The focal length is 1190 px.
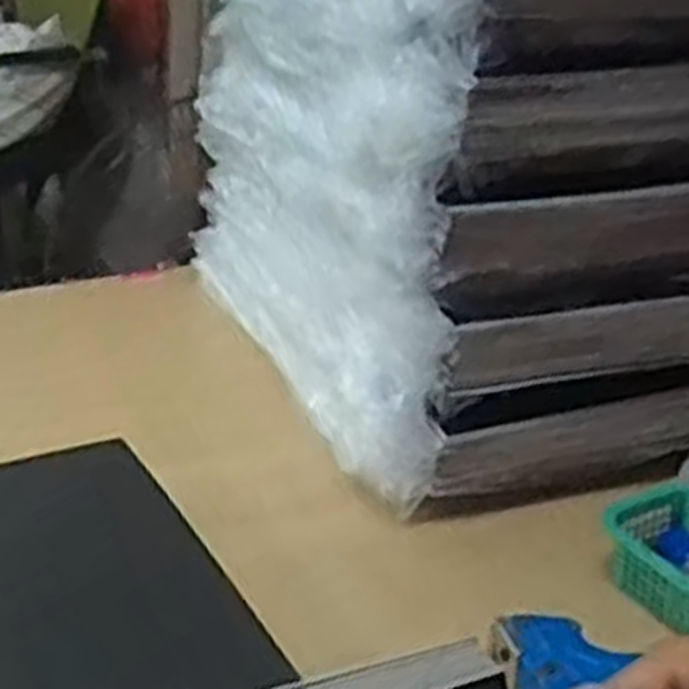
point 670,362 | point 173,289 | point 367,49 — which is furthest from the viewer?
point 173,289

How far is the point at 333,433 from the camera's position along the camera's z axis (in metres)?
0.92

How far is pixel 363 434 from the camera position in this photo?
2.779ft

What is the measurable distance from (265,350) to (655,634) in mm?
415

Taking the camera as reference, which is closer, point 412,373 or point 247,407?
point 412,373

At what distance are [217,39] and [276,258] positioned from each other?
0.701 feet

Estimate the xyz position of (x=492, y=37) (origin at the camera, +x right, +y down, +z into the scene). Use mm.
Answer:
(90, -185, 712)

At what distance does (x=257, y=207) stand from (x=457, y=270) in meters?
0.32

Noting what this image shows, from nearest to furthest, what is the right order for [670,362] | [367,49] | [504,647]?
[504,647], [367,49], [670,362]

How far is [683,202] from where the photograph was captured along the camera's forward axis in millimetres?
848

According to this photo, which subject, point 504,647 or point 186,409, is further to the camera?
point 186,409

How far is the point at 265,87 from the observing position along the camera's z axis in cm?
94.9

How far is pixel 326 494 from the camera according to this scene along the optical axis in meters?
0.85

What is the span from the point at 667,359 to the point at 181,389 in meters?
0.37

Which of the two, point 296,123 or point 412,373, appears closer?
point 412,373

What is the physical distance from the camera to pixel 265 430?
2.973 feet

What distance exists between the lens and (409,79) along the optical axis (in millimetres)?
706

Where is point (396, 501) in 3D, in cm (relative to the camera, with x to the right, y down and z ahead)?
(3.6, 10.8, 83.0)

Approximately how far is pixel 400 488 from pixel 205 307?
347 millimetres

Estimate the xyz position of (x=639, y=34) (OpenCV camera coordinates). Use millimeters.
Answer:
(185, -195, 744)

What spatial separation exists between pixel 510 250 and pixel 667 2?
0.18m

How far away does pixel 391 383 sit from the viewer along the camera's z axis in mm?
805

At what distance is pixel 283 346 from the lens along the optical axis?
1010 millimetres
